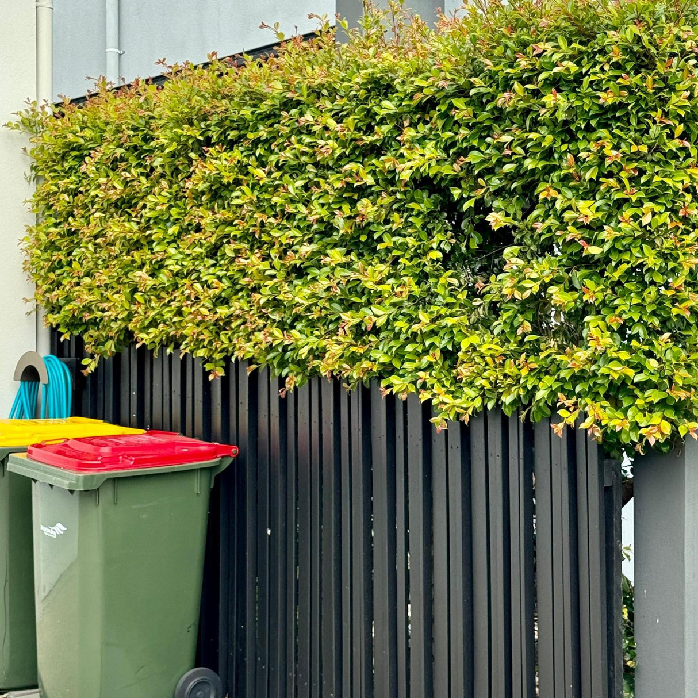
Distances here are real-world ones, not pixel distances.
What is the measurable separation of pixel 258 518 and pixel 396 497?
0.93 meters

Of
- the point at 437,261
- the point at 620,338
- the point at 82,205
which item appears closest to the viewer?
the point at 620,338

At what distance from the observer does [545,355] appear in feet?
10.5

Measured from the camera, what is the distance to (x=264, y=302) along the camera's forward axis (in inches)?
163

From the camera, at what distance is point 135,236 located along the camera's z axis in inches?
193

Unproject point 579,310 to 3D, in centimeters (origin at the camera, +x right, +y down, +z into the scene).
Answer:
(83, -14, 322)

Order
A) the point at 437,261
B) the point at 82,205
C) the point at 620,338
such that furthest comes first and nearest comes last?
1. the point at 82,205
2. the point at 437,261
3. the point at 620,338

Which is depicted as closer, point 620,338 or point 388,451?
point 620,338

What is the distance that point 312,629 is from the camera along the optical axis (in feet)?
13.6

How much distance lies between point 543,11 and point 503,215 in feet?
2.38

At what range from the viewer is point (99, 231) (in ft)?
17.2

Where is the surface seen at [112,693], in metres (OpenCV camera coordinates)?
(-1.04, 1.53, 3.97)

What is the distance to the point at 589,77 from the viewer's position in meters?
3.03

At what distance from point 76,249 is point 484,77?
3.06m

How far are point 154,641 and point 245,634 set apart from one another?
55cm

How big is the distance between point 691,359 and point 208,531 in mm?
2750

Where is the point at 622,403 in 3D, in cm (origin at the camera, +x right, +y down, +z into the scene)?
(94, 19, 309)

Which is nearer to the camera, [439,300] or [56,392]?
[439,300]

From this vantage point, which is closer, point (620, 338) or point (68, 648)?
point (620, 338)

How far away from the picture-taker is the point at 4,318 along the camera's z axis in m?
5.93

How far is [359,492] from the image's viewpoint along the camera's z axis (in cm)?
393

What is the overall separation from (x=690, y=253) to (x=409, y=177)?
1113 mm

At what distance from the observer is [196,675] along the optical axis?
14.0ft
